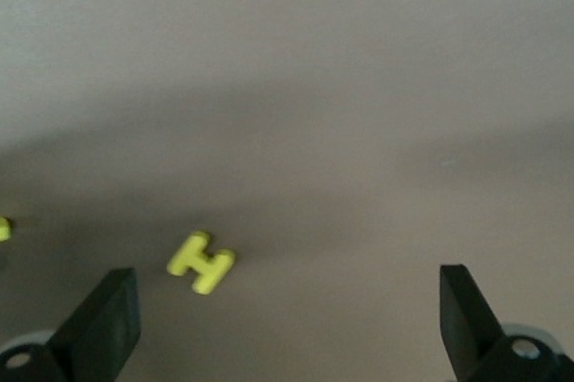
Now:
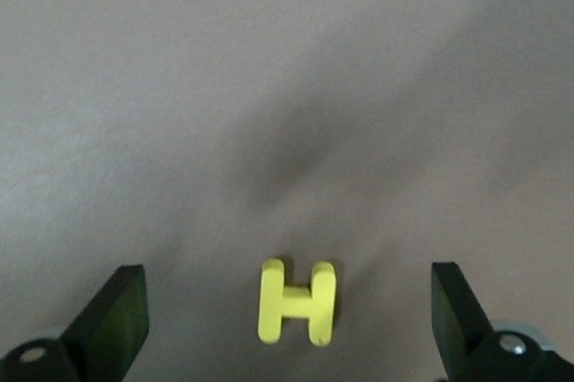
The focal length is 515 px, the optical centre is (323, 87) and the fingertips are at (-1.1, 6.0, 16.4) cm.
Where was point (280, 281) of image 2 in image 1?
[198, 246]
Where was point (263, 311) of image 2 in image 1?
[173, 258]
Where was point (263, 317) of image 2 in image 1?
[172, 261]
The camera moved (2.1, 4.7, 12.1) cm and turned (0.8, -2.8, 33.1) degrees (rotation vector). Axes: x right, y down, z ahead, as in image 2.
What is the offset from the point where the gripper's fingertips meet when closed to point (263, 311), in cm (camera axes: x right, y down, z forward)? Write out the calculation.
Same point in image 1: (173, 258)
Lens distortion: small
With the camera's turn undone = (173, 258) rotated by (-0.8, 2.8, -33.1) degrees = (317, 311)
Shift in x = 317 - 263 = 54 px
Pixels from centre = 317 - 323 = -6 px
Depth = (focal length * move right - pixels from centre * move ahead) / shift = (515 * 2.1 - (-6) * 12.1) / 54 = (1081.5 - (-72.6)) / 54 = 1154.1 / 54 = 21.4 cm
Right of the camera = (x - centre x) * depth / focal length = (263 - 323) * 21.4 / 515 = -2.5 cm
Down from the camera = (y - centre y) * depth / focal length = (311 - 87) * 21.4 / 515 = 9.3 cm
From the fingertips = (right, down, depth) - fingertips = (-2.5, 9.3, 21.4) - (-1.1, 6.0, 16.4) = (-1.4, 3.3, 5.0) cm
Is that point where the fingertips would close? no
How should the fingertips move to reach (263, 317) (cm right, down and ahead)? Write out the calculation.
Same point in image 1: (172, 261)
Lens distortion: small
With the camera's turn undone = (172, 261) rotated by (-0.8, 2.8, -33.1) degrees = (317, 314)
Shift in x = 317 - 263 = 54 px
Pixels from centre = 317 - 323 = -6 px
Depth = (focal length * move right - pixels from centre * move ahead) / shift = (515 * 2.1 - (-6) * 12.1) / 54 = (1081.5 - (-72.6)) / 54 = 1154.1 / 54 = 21.4 cm
Right of the camera = (x - centre x) * depth / focal length = (263 - 323) * 21.4 / 515 = -2.5 cm
Down from the camera = (y - centre y) * depth / focal length = (317 - 87) * 21.4 / 515 = 9.6 cm
From the fingertips = (right, down, depth) - fingertips = (-2.5, 9.6, 21.4) - (-1.1, 6.0, 16.4) = (-1.4, 3.6, 5.0) cm
Is that point where the fingertips would close? no
